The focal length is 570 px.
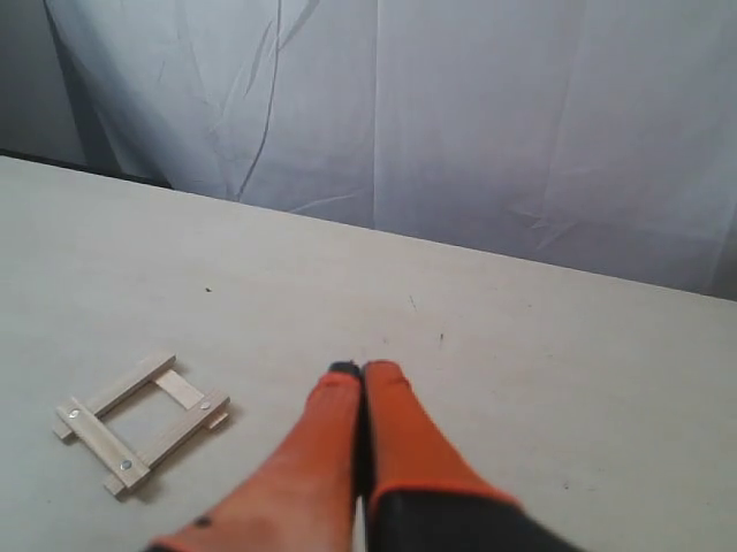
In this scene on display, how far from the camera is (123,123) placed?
1007 millimetres

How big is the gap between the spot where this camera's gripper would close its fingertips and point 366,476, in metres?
0.018

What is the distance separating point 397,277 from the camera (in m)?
0.682

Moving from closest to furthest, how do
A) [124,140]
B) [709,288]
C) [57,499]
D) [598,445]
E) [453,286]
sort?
[57,499] < [598,445] < [453,286] < [709,288] < [124,140]

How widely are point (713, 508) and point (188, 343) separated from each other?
1.562 ft

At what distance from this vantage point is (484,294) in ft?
2.169

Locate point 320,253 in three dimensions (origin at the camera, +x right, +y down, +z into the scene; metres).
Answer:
(-0.059, 0.001, 0.721)

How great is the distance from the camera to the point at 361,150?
0.862 m

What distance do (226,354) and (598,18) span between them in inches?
21.88

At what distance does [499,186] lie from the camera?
814mm

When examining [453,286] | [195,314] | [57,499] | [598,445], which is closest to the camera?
[57,499]

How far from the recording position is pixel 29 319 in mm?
590

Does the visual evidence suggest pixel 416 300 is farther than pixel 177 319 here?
Yes

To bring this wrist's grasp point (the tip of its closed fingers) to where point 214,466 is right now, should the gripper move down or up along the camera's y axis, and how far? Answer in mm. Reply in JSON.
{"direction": "down", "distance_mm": 138}

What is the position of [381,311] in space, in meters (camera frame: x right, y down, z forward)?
(0.016, 0.065, 0.628)

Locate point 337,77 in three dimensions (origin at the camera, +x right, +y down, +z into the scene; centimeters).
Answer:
(-4.1, -25.0, 80.9)

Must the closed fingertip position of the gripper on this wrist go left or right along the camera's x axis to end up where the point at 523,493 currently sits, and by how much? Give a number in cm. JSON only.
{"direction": "right", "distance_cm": 12.2}

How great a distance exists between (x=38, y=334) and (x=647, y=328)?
63.6 cm

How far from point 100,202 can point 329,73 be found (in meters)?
0.371

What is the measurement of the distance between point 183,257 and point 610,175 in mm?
557

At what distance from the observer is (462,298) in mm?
655

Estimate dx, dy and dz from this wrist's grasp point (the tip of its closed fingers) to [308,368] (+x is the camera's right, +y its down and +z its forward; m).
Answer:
(-0.056, 0.080, 0.428)

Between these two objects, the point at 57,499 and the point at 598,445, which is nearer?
the point at 57,499

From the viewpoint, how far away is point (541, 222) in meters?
0.820

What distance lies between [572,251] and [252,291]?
0.467m

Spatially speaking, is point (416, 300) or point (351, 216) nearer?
point (416, 300)

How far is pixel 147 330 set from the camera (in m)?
0.582
